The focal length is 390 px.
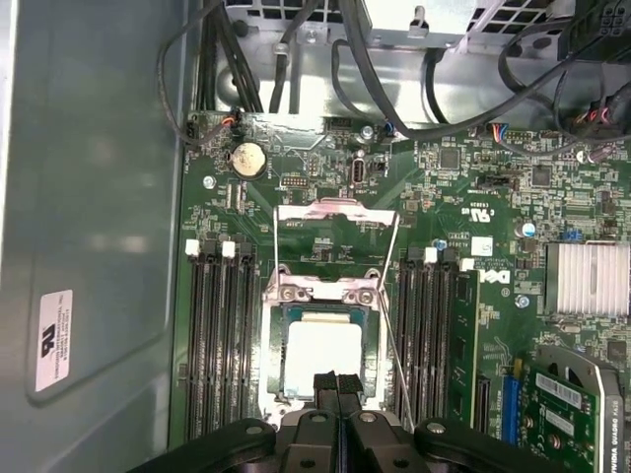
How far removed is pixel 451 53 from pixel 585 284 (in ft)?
0.556

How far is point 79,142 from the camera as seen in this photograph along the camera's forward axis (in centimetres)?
13.4

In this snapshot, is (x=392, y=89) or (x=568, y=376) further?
(x=392, y=89)

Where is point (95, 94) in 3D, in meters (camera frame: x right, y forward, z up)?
(-0.081, 0.142, 0.054)

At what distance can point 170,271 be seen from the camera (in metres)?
0.230

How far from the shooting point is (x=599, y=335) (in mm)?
241

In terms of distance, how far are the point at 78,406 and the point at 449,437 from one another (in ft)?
0.428

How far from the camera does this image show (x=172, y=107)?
222 millimetres

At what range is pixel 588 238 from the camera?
0.795 ft

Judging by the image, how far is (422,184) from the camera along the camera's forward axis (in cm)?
24.2

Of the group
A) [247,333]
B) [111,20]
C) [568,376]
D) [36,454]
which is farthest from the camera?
[247,333]

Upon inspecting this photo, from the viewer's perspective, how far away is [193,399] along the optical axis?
23.5 centimetres

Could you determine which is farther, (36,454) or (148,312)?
(148,312)

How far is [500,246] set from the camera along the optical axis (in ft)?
0.793

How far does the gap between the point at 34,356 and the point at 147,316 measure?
0.084 m

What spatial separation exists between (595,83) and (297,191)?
212 mm

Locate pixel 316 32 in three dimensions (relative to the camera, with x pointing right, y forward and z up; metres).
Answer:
(0.001, 0.254, 0.137)

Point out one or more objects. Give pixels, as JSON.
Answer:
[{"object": "thin wire lever", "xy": [396, 357]}]
